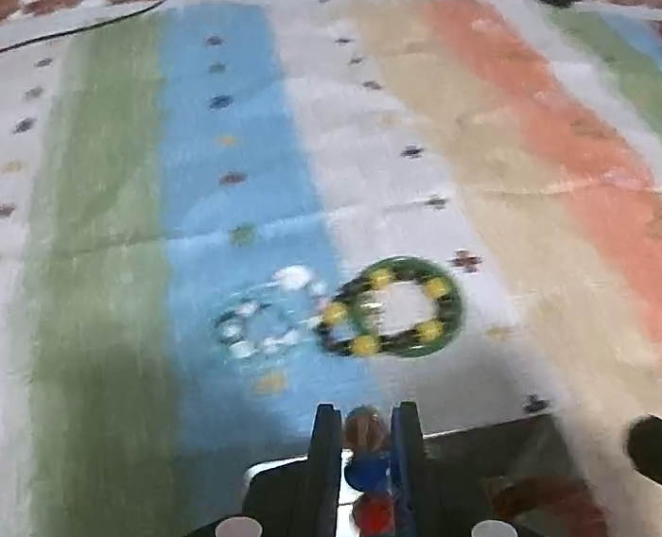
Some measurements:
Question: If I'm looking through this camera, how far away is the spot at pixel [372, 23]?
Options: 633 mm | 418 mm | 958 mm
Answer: 633 mm

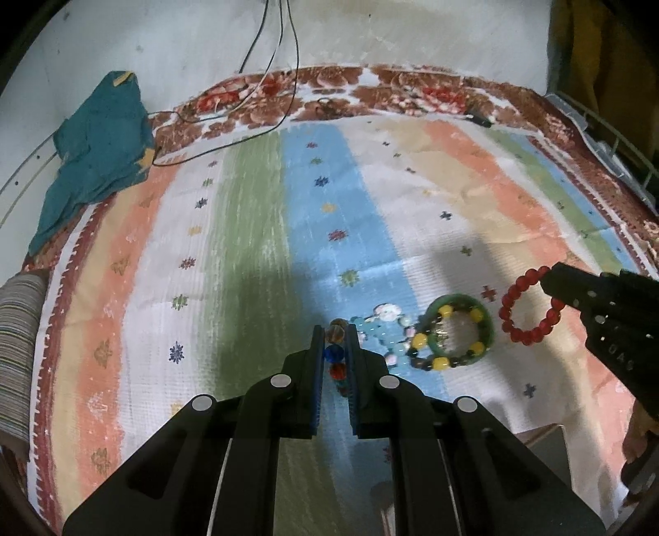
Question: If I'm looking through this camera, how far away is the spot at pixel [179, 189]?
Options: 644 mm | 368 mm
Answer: 368 mm

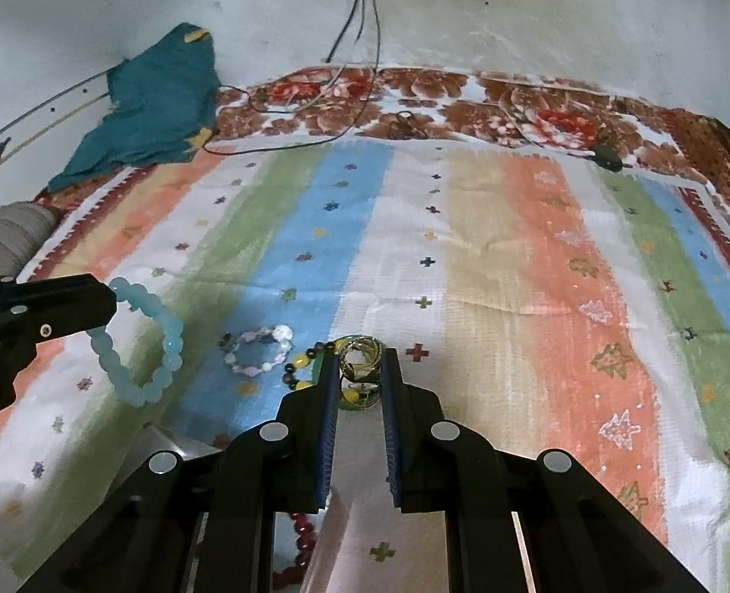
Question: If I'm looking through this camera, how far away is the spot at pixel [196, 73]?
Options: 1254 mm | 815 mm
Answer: 815 mm

